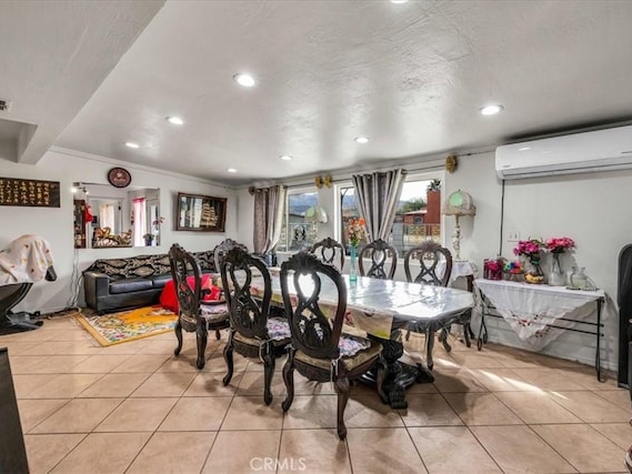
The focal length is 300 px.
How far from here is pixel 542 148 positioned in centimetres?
292

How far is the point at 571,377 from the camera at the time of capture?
102 inches

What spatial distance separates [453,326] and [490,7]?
3387 millimetres

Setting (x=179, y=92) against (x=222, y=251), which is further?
(x=222, y=251)

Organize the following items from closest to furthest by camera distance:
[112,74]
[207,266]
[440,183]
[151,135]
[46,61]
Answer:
[46,61] < [112,74] < [151,135] < [440,183] < [207,266]

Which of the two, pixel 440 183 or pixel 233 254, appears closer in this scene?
pixel 233 254

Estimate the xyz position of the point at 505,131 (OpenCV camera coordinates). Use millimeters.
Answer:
(1866, -1037, 2975)

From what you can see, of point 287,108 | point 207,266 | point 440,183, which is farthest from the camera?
point 207,266

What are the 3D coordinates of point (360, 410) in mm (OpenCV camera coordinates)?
(306, 1198, 2078)

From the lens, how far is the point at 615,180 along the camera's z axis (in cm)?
276

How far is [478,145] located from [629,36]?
193 centimetres

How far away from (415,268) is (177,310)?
3.39 m

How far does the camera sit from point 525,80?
1.98m

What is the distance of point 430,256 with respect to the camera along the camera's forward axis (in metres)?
3.69

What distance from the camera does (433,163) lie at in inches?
155

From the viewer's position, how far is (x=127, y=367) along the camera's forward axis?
2624mm

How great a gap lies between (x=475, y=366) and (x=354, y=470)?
177cm

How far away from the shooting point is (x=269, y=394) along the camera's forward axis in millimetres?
2111

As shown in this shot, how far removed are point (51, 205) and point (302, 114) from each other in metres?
3.94

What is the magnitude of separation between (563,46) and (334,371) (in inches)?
85.8

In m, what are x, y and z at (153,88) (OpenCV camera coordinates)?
(-1.19, -1.09, 2.18)

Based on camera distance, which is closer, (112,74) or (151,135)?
(112,74)

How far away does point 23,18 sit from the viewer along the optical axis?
125cm
